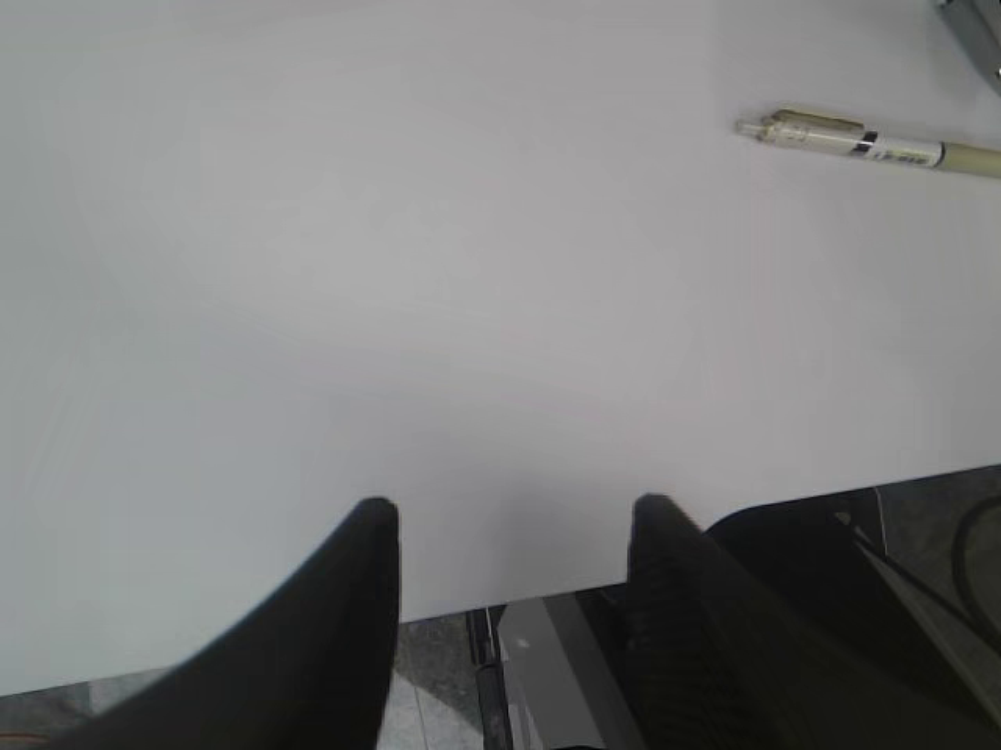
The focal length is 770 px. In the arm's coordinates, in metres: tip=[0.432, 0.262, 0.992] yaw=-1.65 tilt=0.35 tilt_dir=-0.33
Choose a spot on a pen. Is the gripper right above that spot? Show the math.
Pen: pixel (790, 128)
Where the gripper would land: (463, 404)
Gap right in the image ≈ 0.145 m
Gap up in the image ≈ 0.125 m
Image right, in the arm's axes = (cos(yaw), sin(yaw)) = (cos(-1.65), sin(-1.65)) = (-0.079, -0.997)
Image up, in the arm's axes = (-sin(yaw), cos(yaw)) = (0.997, -0.079)
Move = gap right × image right + gap up × image up = 0.145 × (-0.079, -0.997) + 0.125 × (0.997, -0.079) = (0.113, -0.154) m
New position = tip + move = (0.432, 0.262) + (0.113, -0.154) = (0.545, 0.108) m
Distance to move = √(0.113² + (-0.154)²) = 0.191 m
Lined up (within 0.02 m)? 0.191 ≥ 0.02, so no
